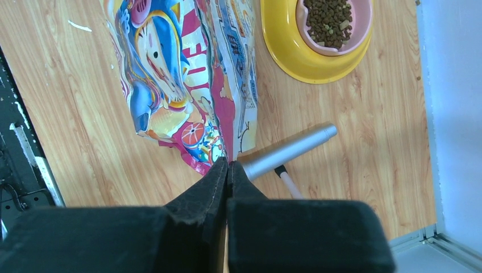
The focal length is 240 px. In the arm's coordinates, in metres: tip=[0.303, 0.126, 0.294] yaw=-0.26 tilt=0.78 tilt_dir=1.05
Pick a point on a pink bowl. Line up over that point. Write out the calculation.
Pink bowl: pixel (365, 19)
Going straight down, the gripper lands at: (197, 125)
Gap right in the picture ≈ 0.278 m
Gap up in the picture ≈ 0.173 m
Picture right, in the arm's axes = (cos(yaw), sin(yaw)) = (cos(-0.26), sin(-0.26)) = (0.966, -0.257)
Picture up, in the arm's axes = (-sin(yaw), cos(yaw)) = (0.257, 0.966)
Move = gap right × picture right + gap up × picture up = 0.278 × (0.966, -0.257) + 0.173 × (0.257, 0.966) = (0.313, 0.096) m
Goal = tip + move = (0.303, 0.126) + (0.313, 0.096) = (0.616, 0.222) m
Length of the move = √(0.313² + 0.096²) = 0.327 m
Lined up already (within 0.02 m)? 0.327 ≥ 0.02, so no
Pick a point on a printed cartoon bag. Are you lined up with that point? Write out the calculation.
Printed cartoon bag: pixel (183, 40)
Going straight down, the gripper lands at: (197, 125)
Gap right in the picture ≈ -0.023 m
Gap up in the picture ≈ 0.080 m
Picture right, in the arm's axes = (cos(yaw), sin(yaw)) = (cos(-0.26), sin(-0.26)) = (0.966, -0.257)
Picture up, in the arm's axes = (-sin(yaw), cos(yaw)) = (0.257, 0.966)
Move = gap right × picture right + gap up × picture up = -0.023 × (0.966, -0.257) + 0.080 × (0.257, 0.966) = (-0.002, 0.083) m
Goal = tip + move = (0.303, 0.126) + (-0.002, 0.083) = (0.301, 0.209) m
Length of the move = √((-0.002)² + 0.083²) = 0.083 m
Lined up (within 0.02 m)? 0.083 ≥ 0.02, so no
